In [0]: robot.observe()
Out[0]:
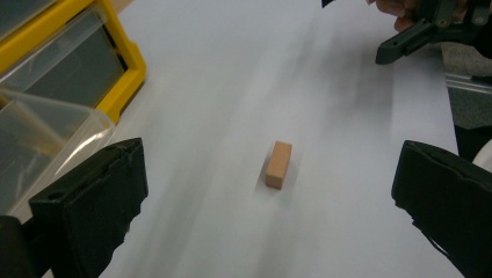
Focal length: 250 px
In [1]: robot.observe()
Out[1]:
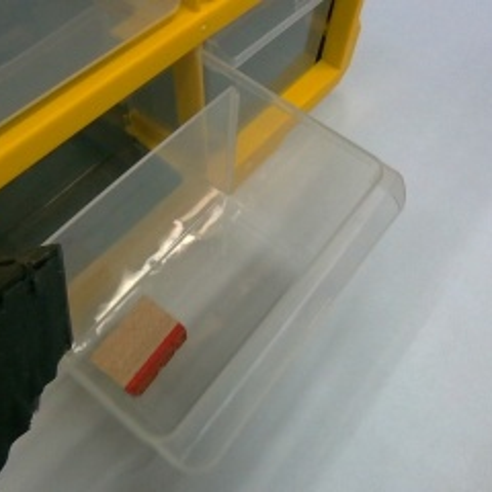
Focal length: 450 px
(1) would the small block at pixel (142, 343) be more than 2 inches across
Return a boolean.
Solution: False
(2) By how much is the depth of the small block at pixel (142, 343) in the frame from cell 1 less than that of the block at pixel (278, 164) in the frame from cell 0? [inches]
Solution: 1.1
